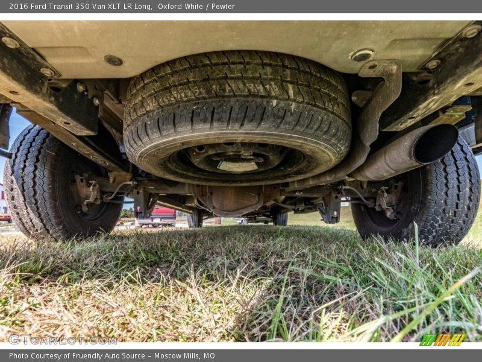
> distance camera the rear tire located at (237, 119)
From where the picture was taken, the rear tire located at (237, 119) is about 83 cm away.
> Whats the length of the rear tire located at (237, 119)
A ruler laid along the rear tire located at (237, 119) would read about 66 cm.
